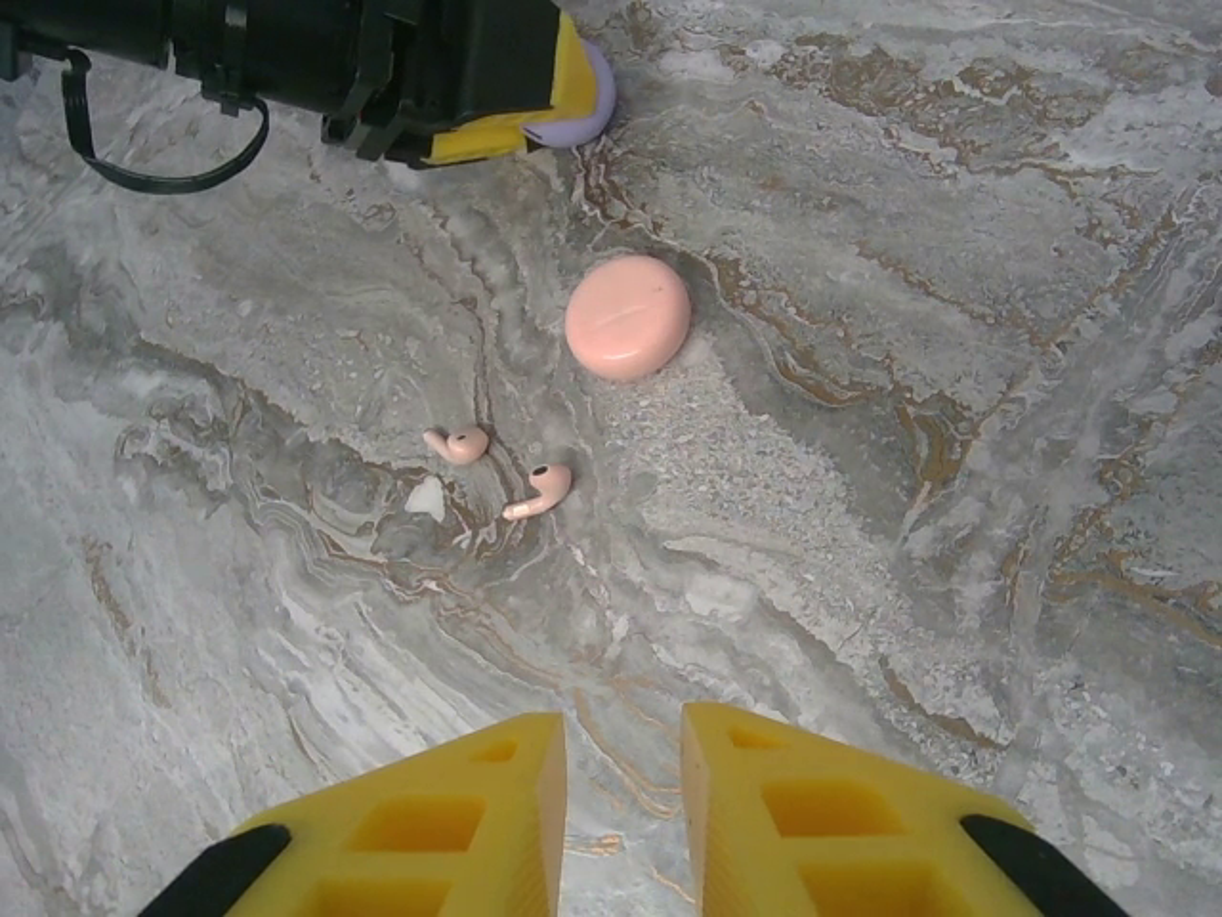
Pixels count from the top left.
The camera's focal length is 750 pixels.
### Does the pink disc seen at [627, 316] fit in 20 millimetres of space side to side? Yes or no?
no

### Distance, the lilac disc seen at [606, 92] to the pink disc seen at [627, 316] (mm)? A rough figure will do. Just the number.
110

